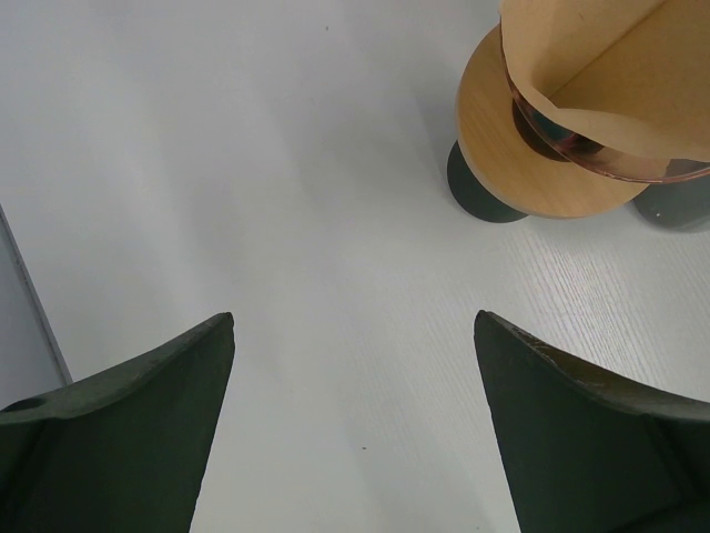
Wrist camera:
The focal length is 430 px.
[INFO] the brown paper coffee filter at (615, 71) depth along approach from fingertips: 0.129 m
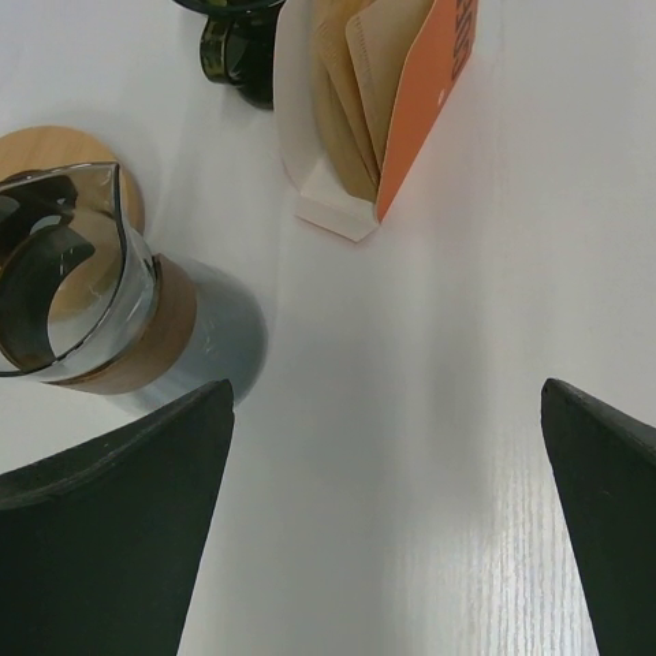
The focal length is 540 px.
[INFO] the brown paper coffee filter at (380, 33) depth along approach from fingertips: 0.153 m
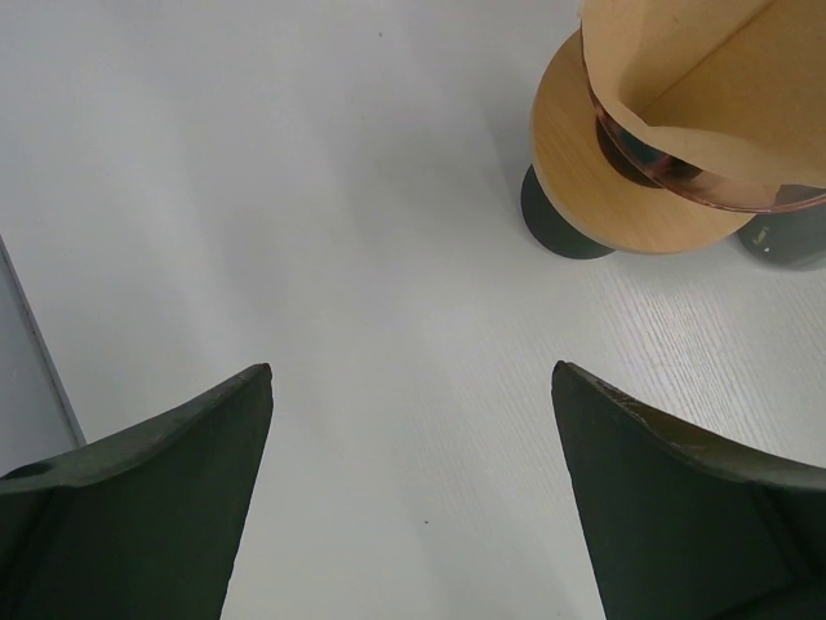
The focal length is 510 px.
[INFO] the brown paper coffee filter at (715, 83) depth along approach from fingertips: 0.126 m
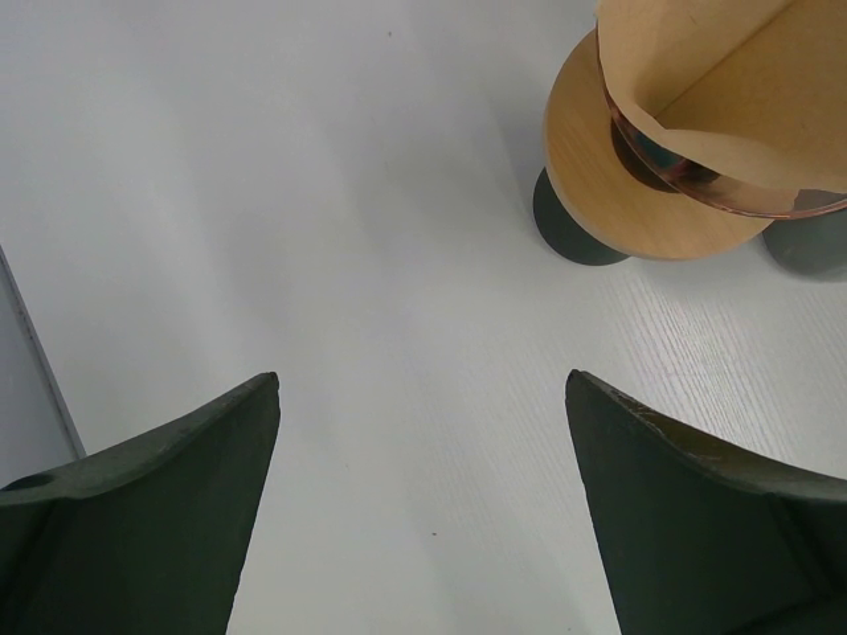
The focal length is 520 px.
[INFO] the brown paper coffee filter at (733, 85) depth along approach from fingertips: 0.129 m
